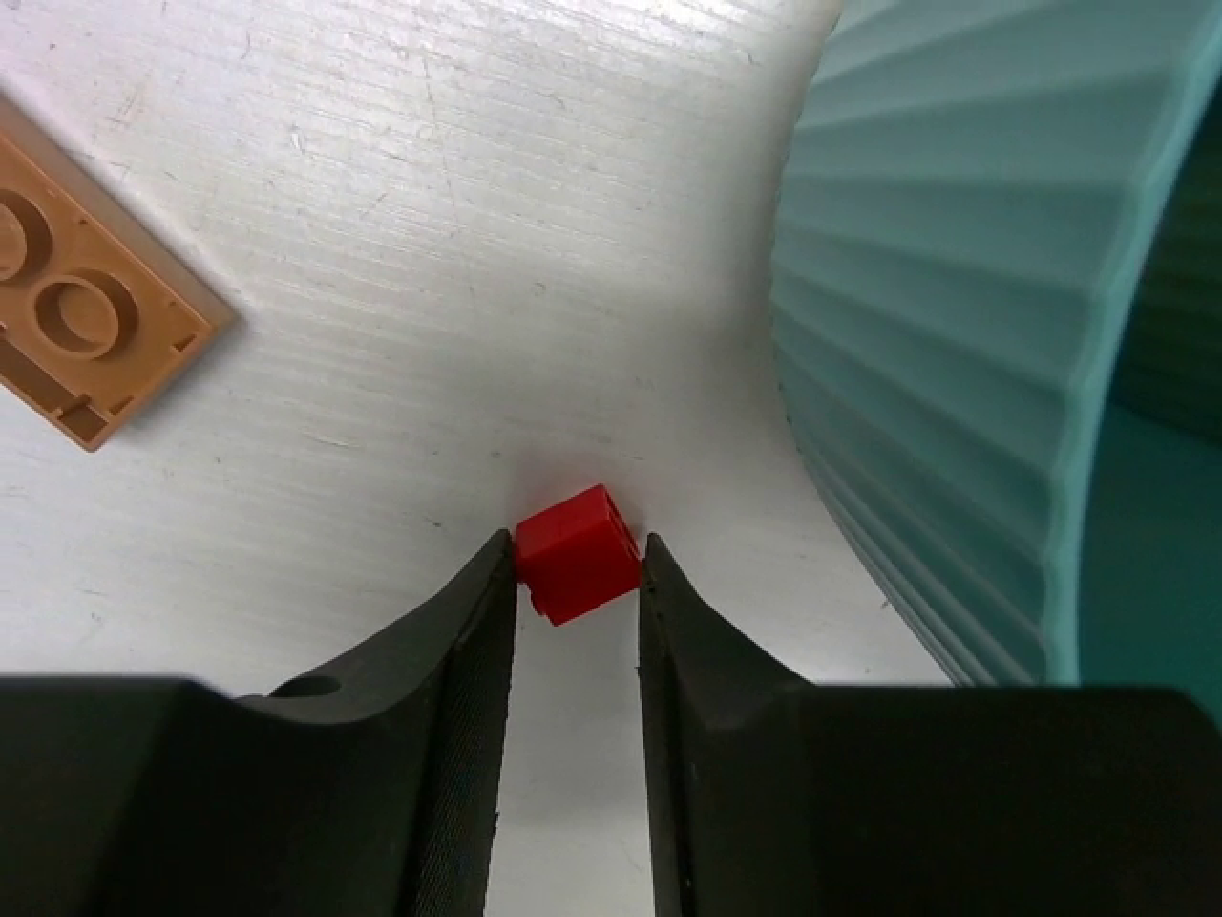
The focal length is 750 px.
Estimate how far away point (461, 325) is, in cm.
13.3
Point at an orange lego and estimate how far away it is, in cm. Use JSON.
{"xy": [104, 314], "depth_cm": 11.9}
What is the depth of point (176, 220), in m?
0.122
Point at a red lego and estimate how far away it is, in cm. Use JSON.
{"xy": [575, 549], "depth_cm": 13.5}
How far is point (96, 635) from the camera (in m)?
0.149
